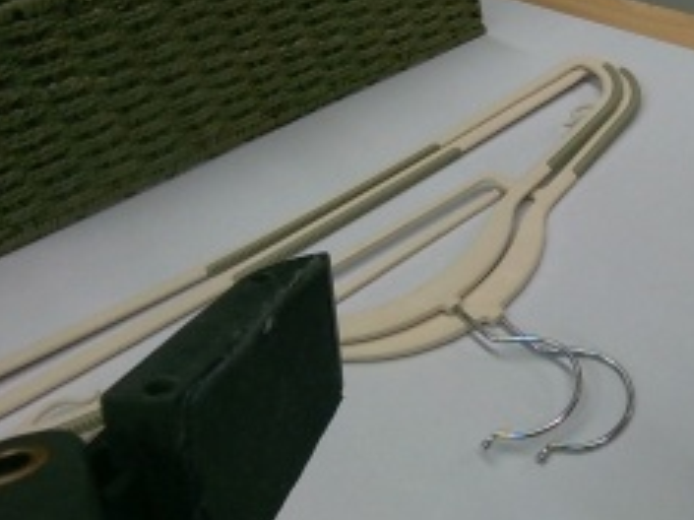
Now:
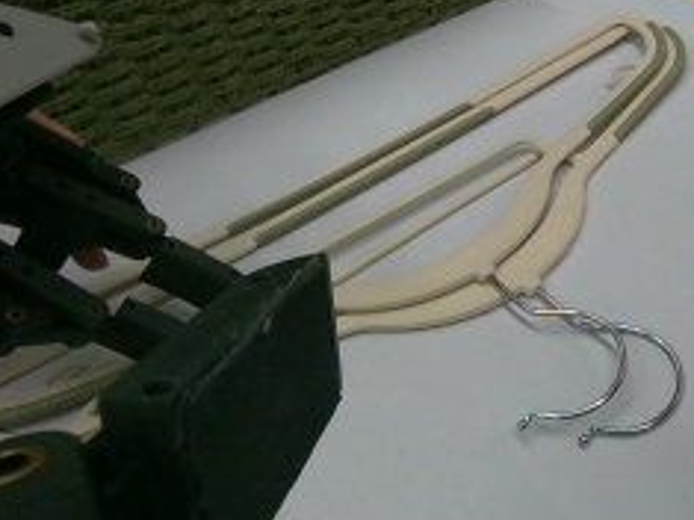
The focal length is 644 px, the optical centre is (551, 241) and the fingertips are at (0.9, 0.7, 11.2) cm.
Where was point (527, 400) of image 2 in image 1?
[489, 421]
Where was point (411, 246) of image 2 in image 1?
[381, 281]
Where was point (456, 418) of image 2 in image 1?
[422, 441]
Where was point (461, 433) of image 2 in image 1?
[427, 455]
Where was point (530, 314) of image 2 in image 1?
[492, 341]
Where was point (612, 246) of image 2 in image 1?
[570, 275]
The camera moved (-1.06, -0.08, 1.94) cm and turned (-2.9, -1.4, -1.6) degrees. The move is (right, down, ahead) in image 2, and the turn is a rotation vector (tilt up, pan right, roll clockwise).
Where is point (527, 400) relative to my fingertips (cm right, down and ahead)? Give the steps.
Match in image 1: (489, 421)
Lens distortion: small
Corrected for the turn = (489, 421) rotated by (2.9, 1.4, 1.6) degrees = (501, 384)
Disparity in x = 501 - 527 = -26 px
Pixels from centre = 501 - 551 = -50 px
Depth = (focal length · move right - pixels from centre · move ahead) / disparity = (644 · (-1.06) - (-50) · 1.94) / (-26) = (-682.64 - (-97)) / (-26) = -585.64 / (-26) = 22.5 cm
Right of the camera = (x - centre x) · depth / focal length = (527 - 551) · 22.5 / 644 = -0.8 cm
Down from the camera = (y - centre y) · depth / focal length = (400 - 241) · 22.5 / 644 = 5.6 cm
From the fingertips = (right, down, depth) - fingertips = (-0.8, 5.6, 22.5) - (0.9, 0.7, 11.2) = (-1.7, 4.9, 11.3) cm
Between the fingers? no
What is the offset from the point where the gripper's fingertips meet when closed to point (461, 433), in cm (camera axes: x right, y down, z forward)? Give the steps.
Match in image 1: (427, 455)
Lens distortion: small
Corrected for the turn = (427, 455) rotated by (2.9, 1.4, 1.6) degrees = (440, 415)
Disparity in x = 440 - 461 = -21 px
Pixels from centre = 440 - 551 = -111 px
Depth = (focal length · move right - pixels from centre · move ahead) / disparity = (644 · (-1.06) - (-111) · 1.94) / (-21) = (-682.64 - (-215.34)) / (-21) = -467.3 / (-21) = 22.3 cm
Right of the camera = (x - centre x) · depth / focal length = (461 - 551) · 22.3 / 644 = -3.1 cm
Down from the camera = (y - centre y) · depth / focal length = (433 - 241) · 22.3 / 644 = 6.6 cm
From the fingertips = (right, down, depth) - fingertips = (-3.1, 6.6, 22.3) - (0.9, 0.7, 11.2) = (-4.0, 5.9, 11.1) cm
Between the fingers? no
